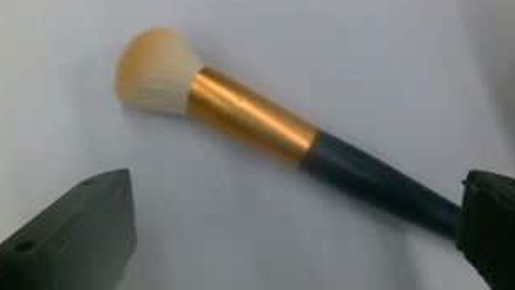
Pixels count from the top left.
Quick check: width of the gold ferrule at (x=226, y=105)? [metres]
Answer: 0.017 m.
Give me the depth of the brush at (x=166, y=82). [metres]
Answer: 0.123 m.
